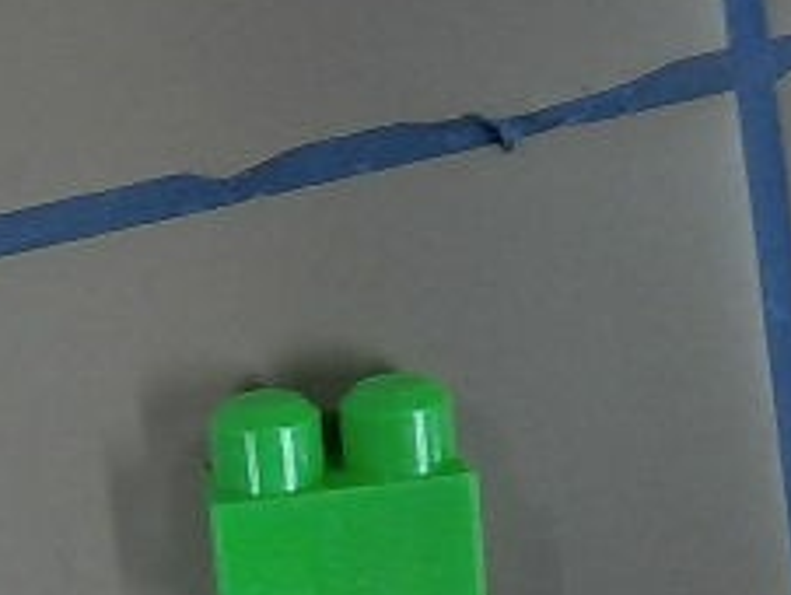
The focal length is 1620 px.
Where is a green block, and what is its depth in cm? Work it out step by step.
Position in the image: (355, 537)
Edge pixels: (211, 526), (478, 495)
Size in pixels = √((478 - 211)² + (526 - 495)²) = 269 px
Real size ≈ 6.2 cm
Distance = focal length · real size / size in pixels = 1620 · 6.2 / 269 = 37.3 cm
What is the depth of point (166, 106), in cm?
37.9
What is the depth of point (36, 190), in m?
0.382
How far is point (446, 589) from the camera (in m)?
0.380
